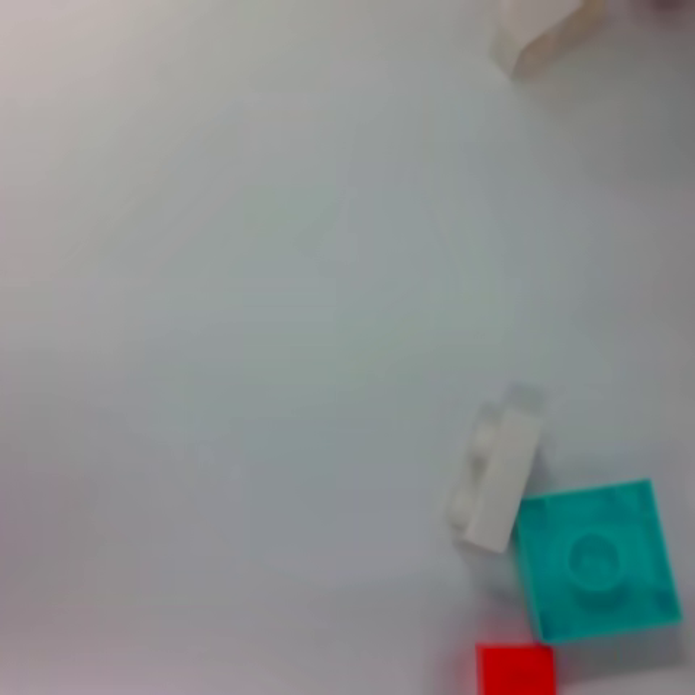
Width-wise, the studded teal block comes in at 3.3 cm.
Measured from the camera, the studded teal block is 19.7 cm away.
